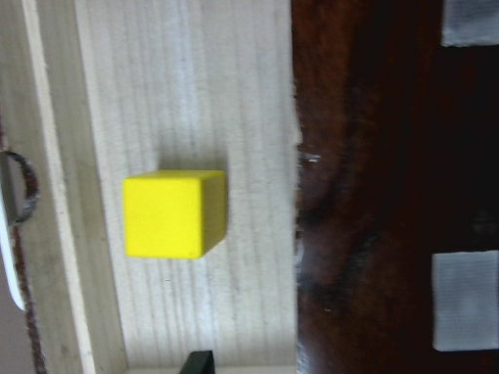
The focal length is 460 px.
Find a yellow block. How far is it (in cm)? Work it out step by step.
Position in the image: (174, 209)
Edge pixels: (124, 214), (226, 214)
Span in pixels = 226 − 124 = 102 px
Actual span ≈ 6.1 cm
Distance from the camera = focal length × actual span ÷ span in pixels = 460 × 6.1 ÷ 102 = 27.5 cm
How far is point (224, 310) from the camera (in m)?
0.32
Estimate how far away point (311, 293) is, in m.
0.22
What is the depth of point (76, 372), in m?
0.29
